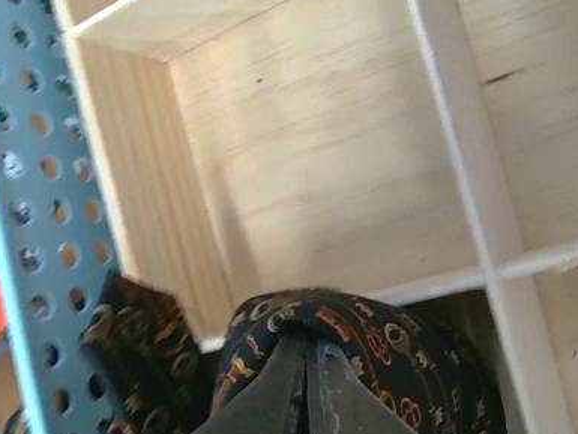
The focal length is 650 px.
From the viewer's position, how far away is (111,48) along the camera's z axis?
229 millimetres

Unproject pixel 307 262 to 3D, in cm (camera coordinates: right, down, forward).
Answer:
(0.7, 1.6, 23.0)

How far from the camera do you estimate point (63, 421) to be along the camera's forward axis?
0.644 ft

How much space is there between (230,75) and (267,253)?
0.217 ft

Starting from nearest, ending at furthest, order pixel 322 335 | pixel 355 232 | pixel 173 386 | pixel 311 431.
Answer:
1. pixel 311 431
2. pixel 322 335
3. pixel 173 386
4. pixel 355 232

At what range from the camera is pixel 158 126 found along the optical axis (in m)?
0.239

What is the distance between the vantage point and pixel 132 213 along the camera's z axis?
0.214 m

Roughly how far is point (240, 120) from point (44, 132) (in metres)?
0.067

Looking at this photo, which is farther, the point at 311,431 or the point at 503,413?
the point at 503,413

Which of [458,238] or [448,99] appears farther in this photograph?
[458,238]

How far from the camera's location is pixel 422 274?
21.0 cm

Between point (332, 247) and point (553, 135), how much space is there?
0.080 meters

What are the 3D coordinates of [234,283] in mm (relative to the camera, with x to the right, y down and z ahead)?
(-20, 25, 245)

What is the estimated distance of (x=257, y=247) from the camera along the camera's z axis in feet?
0.786

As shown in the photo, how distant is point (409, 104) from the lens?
0.210 m

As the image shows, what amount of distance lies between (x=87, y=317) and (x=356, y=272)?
0.298ft

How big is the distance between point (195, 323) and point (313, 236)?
2.00 inches

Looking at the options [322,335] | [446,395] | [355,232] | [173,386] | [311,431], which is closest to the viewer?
[311,431]

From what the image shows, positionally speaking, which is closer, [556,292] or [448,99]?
[448,99]

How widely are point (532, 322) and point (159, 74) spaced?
15.9 cm

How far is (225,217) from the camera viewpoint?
0.245 m

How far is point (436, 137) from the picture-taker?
0.206 meters

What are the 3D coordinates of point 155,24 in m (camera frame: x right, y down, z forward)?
(-0.045, -0.064, 0.225)
